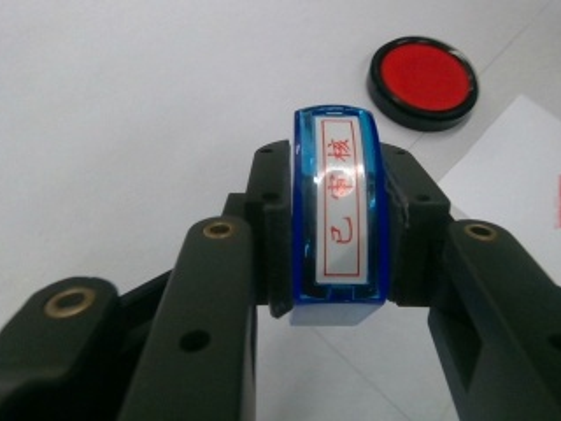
Prompt: depth from camera for the blue stamp near (335, 211)
I need it in cm. Tell me briefly.
Response: Roughly 9.3 centimetres.

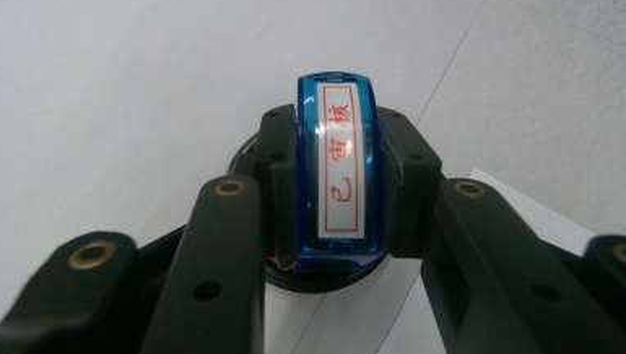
Prompt: depth from camera for the blue stamp near (340, 166)
I need it in cm. Tell me briefly.
Response: Roughly 9.7 centimetres.

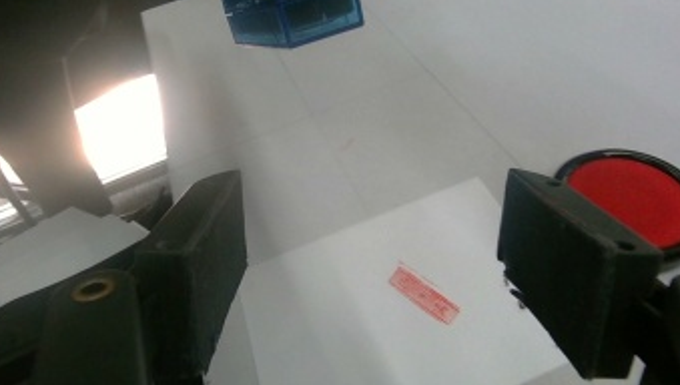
Prompt: depth from camera for the paper sheet near (380, 335)
I need it in cm. Tell me briefly.
Response: Roughly 20.6 centimetres.

